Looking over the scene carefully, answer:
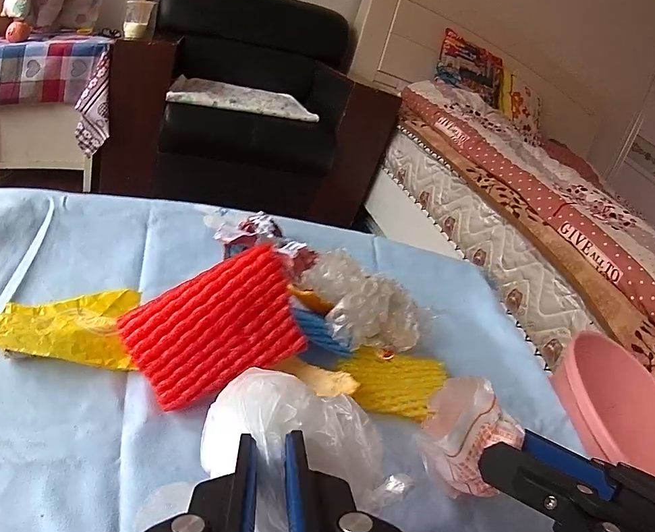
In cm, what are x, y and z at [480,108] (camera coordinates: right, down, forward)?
(62.8, -65.5, 153.5)

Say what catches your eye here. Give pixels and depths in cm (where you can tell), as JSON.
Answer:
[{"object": "pink bin", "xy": [612, 396], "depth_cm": 42.2}, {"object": "blue tablecloth", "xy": [5, 423], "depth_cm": 15.2}, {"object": "red foam net", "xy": [207, 328]}, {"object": "yellow wrapper", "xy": [59, 328], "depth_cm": 19.0}, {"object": "crumpled white plastic bag", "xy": [275, 403], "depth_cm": 11.8}, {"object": "yellow foam net", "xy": [401, 383]}]

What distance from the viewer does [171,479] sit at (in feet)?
0.55

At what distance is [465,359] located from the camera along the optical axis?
0.33 metres

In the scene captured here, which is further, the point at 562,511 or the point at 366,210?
the point at 366,210

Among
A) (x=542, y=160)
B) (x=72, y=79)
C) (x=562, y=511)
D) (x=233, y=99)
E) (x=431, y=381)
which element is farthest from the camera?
(x=233, y=99)

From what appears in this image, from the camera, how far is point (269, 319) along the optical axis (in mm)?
217

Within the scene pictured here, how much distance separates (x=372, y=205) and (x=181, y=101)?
0.75 m

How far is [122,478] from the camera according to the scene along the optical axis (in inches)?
6.27

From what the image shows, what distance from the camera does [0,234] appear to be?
246mm

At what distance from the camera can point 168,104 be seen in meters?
1.10

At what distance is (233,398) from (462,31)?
215.5 centimetres

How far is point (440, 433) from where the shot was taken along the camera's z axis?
0.16m

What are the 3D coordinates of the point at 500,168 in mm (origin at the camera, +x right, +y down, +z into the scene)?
(458, -269, 1015)

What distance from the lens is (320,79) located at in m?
1.53

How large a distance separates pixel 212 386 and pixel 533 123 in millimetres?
2307

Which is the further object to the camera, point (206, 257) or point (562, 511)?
point (206, 257)

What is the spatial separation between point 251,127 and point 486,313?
101.3 cm
